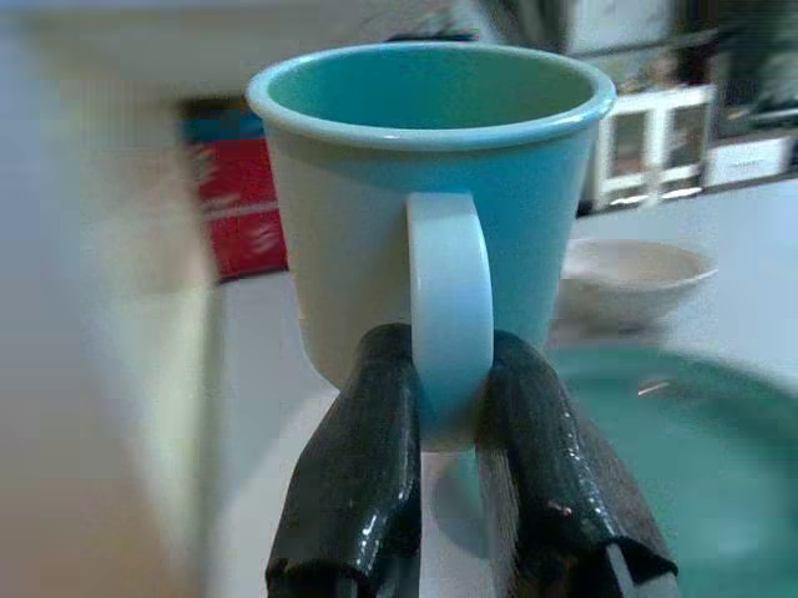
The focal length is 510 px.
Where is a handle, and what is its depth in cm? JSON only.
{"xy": [449, 318], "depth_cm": 7.9}
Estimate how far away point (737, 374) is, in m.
0.350
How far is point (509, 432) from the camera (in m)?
0.068
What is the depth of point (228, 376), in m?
0.450
